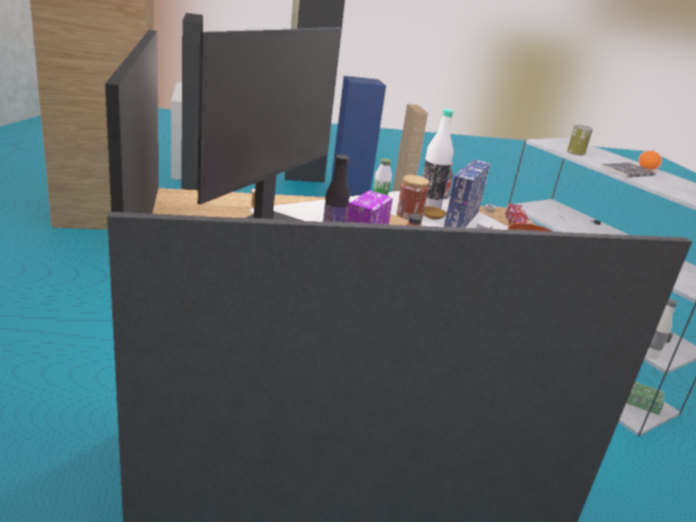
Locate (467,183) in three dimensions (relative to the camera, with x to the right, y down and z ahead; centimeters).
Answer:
(32.6, -21.3, 163.7)

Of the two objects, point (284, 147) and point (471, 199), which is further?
point (471, 199)

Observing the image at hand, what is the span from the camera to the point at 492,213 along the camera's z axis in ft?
6.167

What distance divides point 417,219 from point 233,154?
0.434 meters

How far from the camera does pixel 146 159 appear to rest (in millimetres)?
1366

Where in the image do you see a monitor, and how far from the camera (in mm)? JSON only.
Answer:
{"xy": [263, 109], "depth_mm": 1347}

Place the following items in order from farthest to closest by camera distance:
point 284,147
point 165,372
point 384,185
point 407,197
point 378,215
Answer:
point 384,185 → point 407,197 → point 284,147 → point 378,215 → point 165,372

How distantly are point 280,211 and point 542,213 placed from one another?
1382mm

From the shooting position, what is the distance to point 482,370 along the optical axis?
4.259 feet

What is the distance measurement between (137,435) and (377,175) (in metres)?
0.952

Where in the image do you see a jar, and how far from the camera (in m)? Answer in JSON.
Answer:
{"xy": [412, 197], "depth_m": 1.618}

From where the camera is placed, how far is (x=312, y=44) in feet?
4.743

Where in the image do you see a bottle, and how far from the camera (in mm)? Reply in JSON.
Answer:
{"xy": [383, 177], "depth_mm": 1747}

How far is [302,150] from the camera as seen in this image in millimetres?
1562

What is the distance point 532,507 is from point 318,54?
1273 mm

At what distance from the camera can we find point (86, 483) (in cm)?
177.5

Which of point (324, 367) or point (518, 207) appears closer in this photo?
point (324, 367)

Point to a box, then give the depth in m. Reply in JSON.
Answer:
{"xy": [467, 194], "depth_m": 1.648}

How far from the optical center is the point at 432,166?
1764 millimetres

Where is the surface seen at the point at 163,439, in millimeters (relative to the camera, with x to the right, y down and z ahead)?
(-368, 358, 1219)

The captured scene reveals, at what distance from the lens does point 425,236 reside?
112.0cm
